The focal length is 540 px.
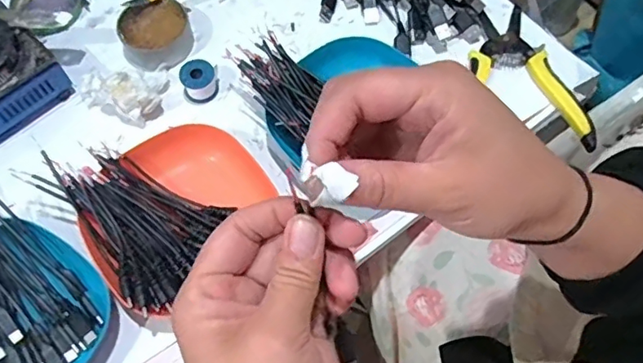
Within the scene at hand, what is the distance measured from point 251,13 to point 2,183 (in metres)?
0.268

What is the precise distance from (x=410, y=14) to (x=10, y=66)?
35.3 centimetres

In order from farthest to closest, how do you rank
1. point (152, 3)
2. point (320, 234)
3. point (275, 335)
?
point (152, 3) → point (320, 234) → point (275, 335)

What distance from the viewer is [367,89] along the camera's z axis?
22.4 cm

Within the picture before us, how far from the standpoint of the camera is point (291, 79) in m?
0.453

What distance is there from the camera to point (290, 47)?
1.692ft

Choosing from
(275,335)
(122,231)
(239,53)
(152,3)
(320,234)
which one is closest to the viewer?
(275,335)

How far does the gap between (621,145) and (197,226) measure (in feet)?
2.428

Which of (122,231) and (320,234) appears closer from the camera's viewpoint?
(320,234)

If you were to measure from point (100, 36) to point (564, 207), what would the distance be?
0.448 m

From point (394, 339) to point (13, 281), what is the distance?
333 millimetres

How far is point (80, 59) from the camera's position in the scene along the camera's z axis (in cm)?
51.0

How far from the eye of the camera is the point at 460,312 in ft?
1.563

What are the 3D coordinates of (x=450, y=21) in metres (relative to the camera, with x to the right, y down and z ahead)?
(0.119, -0.148, 0.506)

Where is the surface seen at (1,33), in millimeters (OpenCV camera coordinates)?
(-268, -124, 455)

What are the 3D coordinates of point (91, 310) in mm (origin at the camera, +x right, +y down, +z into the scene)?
(-167, 93, 396)

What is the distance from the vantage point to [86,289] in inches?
15.96

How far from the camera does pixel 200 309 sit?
23.3 centimetres

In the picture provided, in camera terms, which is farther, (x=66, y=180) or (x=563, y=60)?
(x=563, y=60)

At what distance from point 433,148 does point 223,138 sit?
9.47 inches

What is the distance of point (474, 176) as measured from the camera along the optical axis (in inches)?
8.89

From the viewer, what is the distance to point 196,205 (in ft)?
1.408

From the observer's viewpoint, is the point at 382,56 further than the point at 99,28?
No
